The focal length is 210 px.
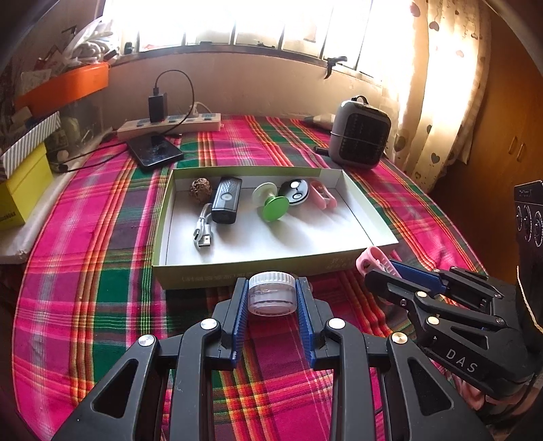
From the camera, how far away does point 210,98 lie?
1.643 feet

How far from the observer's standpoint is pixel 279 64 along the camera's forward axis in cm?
47.1

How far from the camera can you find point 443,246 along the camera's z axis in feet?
0.88

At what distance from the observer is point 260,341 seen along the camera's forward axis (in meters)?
0.15

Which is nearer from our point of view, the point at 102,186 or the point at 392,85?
the point at 102,186

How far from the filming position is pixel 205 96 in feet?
1.61

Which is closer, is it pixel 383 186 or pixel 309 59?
pixel 383 186

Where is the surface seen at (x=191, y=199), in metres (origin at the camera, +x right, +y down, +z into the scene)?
(-0.100, -0.039, 0.246)

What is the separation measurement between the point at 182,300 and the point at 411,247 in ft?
0.98

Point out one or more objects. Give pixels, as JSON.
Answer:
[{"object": "brown wooden cupboard", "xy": [502, 135]}]

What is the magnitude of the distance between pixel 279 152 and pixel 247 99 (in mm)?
299

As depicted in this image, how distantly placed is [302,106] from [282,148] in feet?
1.04

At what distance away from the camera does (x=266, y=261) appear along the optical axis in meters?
0.16

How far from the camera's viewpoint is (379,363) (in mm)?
61

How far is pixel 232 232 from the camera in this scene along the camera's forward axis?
220 mm

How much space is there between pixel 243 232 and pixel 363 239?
0.15 meters

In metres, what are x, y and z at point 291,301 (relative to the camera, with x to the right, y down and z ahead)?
(0.010, 0.037, 0.104)

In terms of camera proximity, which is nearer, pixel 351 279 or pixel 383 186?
pixel 351 279
